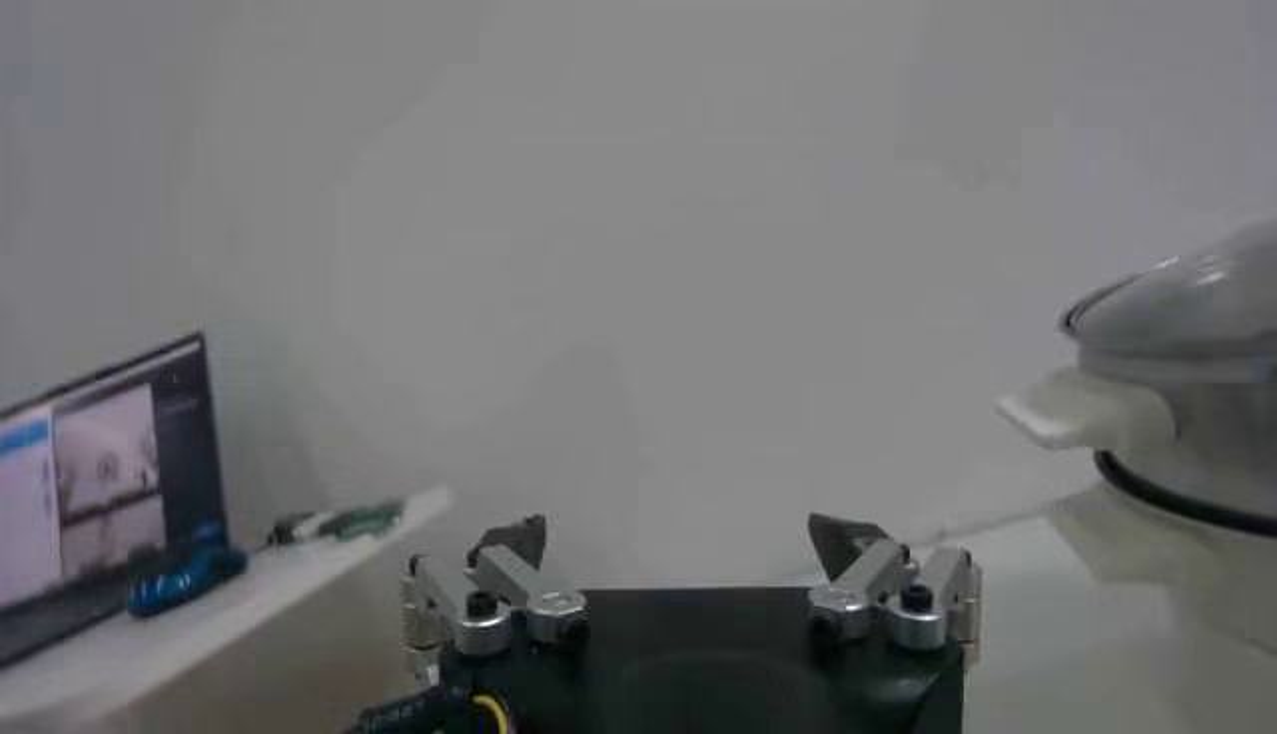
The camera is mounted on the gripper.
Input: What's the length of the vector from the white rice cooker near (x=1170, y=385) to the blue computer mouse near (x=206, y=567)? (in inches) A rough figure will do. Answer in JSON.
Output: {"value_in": 24}
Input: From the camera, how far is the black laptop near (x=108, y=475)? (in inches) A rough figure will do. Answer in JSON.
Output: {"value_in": 28}
